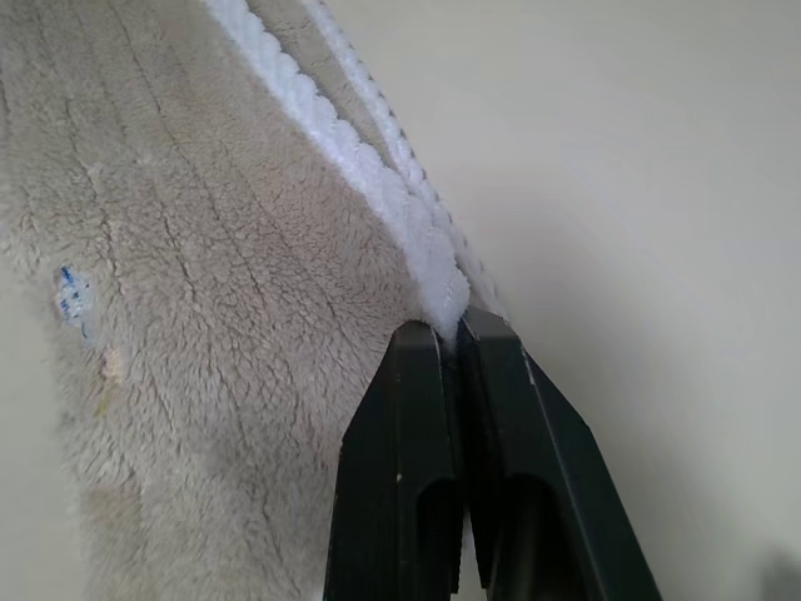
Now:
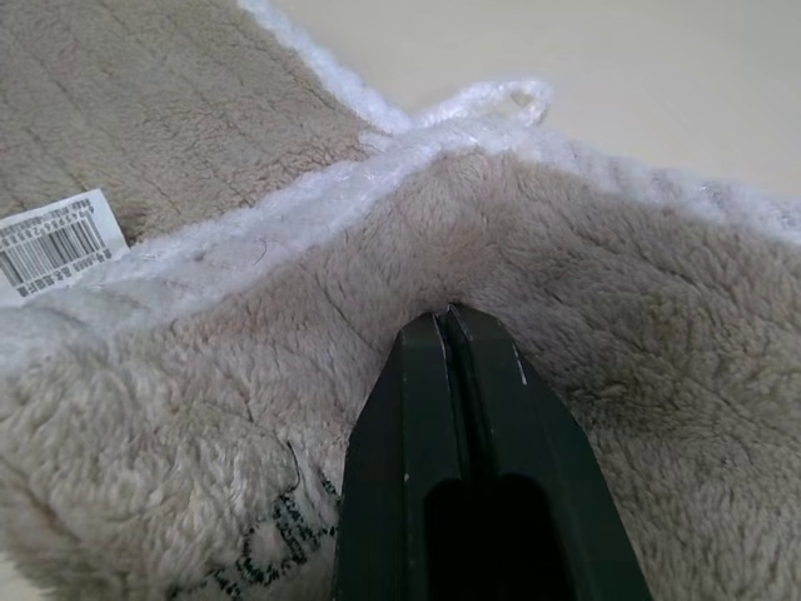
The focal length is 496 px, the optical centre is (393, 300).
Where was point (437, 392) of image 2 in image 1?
on the gripper
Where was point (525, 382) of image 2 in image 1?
on the gripper
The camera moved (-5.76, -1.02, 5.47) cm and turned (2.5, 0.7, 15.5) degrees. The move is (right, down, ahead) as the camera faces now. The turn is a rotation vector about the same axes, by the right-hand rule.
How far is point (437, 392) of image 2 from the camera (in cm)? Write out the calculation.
Match in image 1: it moves with the camera, so can't triangulate
Depth ≈ 6.7 cm
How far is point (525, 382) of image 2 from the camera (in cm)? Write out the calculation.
Match in image 1: it moves with the camera, so can't triangulate
Depth ≈ 6.8 cm
